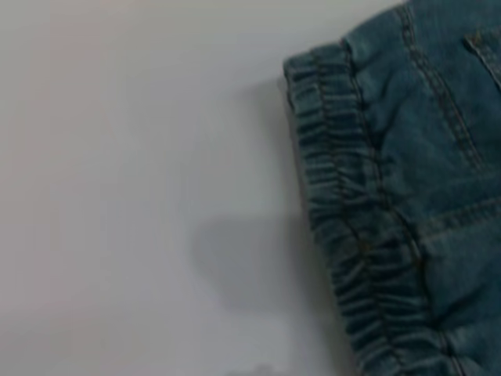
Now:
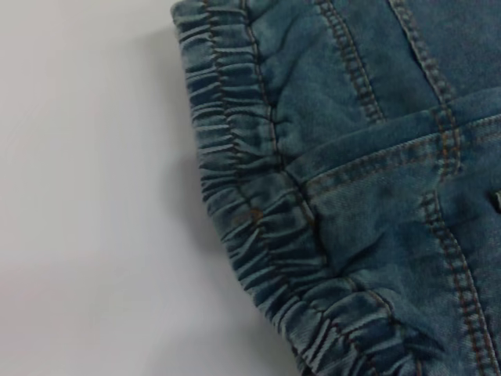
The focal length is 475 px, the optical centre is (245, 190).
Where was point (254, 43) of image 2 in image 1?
[358, 91]
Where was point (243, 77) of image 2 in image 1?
[348, 122]
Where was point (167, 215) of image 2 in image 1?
[278, 244]
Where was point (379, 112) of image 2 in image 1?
[478, 157]
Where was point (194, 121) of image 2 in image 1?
[303, 160]
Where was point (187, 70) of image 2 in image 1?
[297, 116]
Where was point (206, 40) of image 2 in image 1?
[315, 89]
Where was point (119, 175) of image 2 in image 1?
[233, 207]
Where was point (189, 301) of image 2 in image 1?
[301, 327]
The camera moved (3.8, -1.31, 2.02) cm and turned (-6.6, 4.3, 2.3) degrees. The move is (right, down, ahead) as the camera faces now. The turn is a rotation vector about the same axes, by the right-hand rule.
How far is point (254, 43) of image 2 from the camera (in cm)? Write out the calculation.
Same point in image 1: (358, 91)
Lens distortion: small
With the camera's turn undone = (358, 91) rotated by (6.6, -4.3, -2.3) degrees = (319, 30)
Shift in x = 319 - 254 = 65 px
Pixels from centre = 319 - 245 = 74 px
Depth = (focal length * move right - pixels from centre * move ahead) / shift = (475 * 3.8 - 74 * 2.02) / 65 = (1805 - 149.48) / 65 = 1655.52 / 65 = 25.5 cm
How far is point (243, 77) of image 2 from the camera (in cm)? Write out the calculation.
Same point in image 1: (348, 122)
Lens distortion: small
With the camera's turn undone = (348, 122) rotated by (6.6, -4.3, -2.3) degrees = (309, 63)
Shift in x = 309 - 243 = 66 px
Pixels from centre = 309 - 245 = 64 px
Depth = (focal length * move right - pixels from centre * move ahead) / shift = (475 * 3.8 - 64 * 2.02) / 66 = (1805 - 129.28) / 66 = 1675.72 / 66 = 25.4 cm
